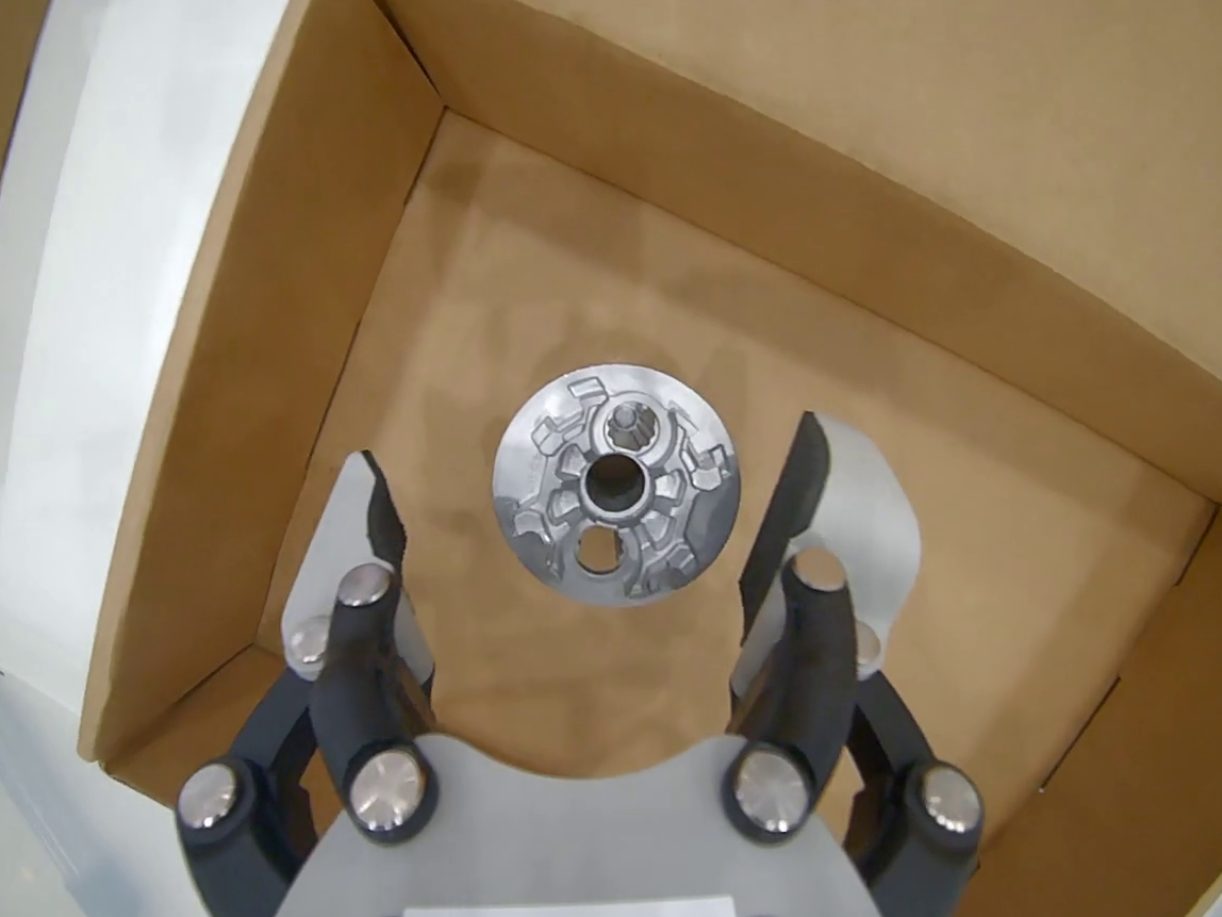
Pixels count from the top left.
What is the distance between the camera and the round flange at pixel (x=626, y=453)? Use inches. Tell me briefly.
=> Depth: 4.4 inches.
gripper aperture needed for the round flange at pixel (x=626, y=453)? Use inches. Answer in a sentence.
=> I'd put it at 2.1 inches.
